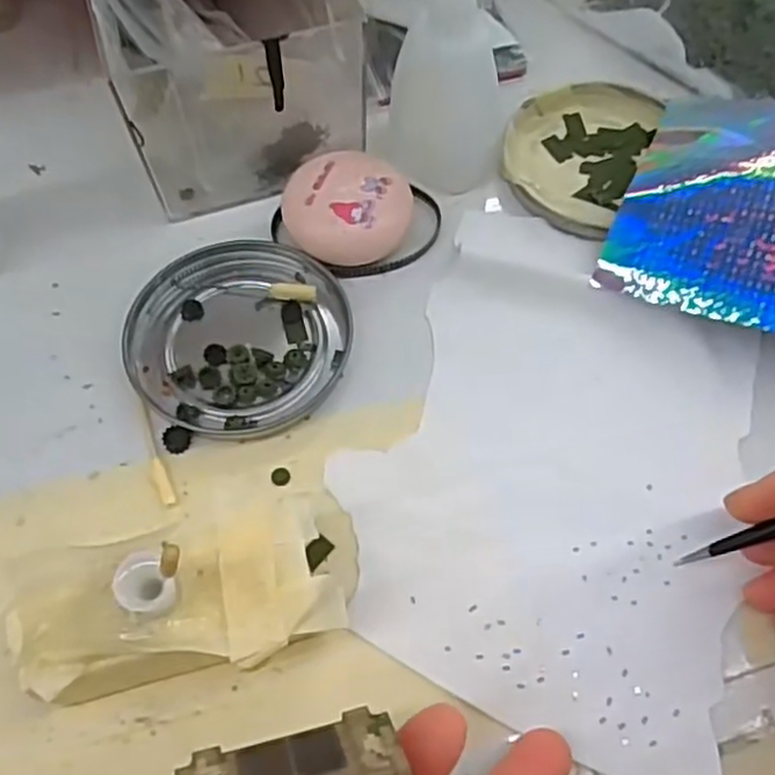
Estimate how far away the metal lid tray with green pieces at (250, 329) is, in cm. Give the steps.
Opposite edges: (121, 339), (352, 339)
Real size ≈ 8.4 cm
Size in pixels = 352 - 121 = 231 px
Focal length ≈ 760 px
Depth = focal length × real size / size in pixels = 760 × 8.4 / 231 = 27.6 cm
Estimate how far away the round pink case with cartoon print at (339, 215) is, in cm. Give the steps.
Opposite edges: (280, 208), (413, 208)
Real size ≈ 5.1 cm
Size in pixels = 413 - 280 = 133 px
Depth = focal length × real size / size in pixels = 760 × 5.1 / 133 = 29.1 cm
